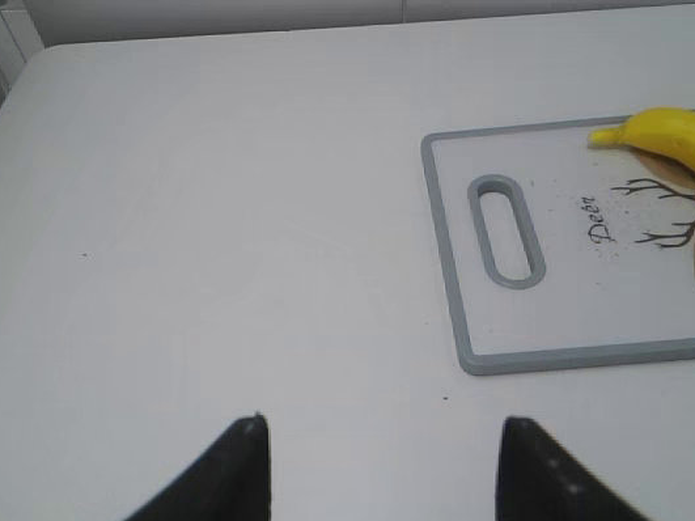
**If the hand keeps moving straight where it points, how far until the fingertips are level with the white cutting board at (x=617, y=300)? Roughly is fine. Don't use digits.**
two hundred eighty-four millimetres

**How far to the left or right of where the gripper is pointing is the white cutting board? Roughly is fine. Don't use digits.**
one hundred fifty-three millimetres right

